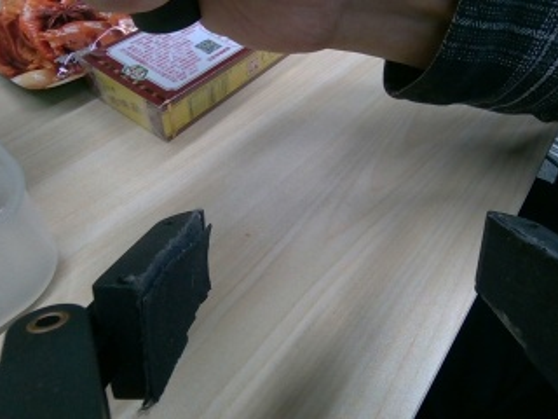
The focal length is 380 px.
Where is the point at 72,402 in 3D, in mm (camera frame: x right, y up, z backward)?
(-26, -25, -50)

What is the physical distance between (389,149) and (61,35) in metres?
0.204

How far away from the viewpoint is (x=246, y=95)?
232mm

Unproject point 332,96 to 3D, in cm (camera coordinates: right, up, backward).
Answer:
(3.4, 7.1, -23.7)

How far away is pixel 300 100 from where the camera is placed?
0.233 metres

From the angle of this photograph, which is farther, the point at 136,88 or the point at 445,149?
the point at 445,149

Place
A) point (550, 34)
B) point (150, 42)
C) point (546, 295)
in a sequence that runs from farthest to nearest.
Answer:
point (150, 42)
point (550, 34)
point (546, 295)

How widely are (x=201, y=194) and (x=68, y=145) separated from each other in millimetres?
74

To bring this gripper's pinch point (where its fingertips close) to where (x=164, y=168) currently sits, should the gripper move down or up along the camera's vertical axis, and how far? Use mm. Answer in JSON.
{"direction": "up", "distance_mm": 28}

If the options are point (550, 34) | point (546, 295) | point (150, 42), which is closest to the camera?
point (546, 295)

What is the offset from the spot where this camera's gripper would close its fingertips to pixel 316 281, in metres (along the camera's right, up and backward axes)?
(-0.002, -0.024, -0.053)

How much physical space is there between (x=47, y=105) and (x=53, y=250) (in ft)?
0.307

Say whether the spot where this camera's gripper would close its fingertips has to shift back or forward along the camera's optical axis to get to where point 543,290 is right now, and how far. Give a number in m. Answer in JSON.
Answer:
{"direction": "back", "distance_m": 0.042}

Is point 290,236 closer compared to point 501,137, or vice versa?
point 290,236

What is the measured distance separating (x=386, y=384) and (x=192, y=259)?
10.0 centimetres

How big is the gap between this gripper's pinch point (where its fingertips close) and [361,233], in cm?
7.2

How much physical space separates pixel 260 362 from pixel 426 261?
8.9cm

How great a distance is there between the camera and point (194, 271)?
8.8cm

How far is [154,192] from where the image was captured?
0.614 feet

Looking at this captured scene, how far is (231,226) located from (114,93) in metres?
0.097

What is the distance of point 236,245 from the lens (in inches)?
6.85

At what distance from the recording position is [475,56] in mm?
141

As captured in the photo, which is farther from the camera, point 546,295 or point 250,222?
point 250,222

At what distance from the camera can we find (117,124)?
211 mm

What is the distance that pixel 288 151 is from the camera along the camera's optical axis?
0.209 m

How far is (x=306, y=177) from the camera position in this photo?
0.652 ft

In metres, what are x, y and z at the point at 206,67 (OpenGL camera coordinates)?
(-0.038, 0.077, -0.207)
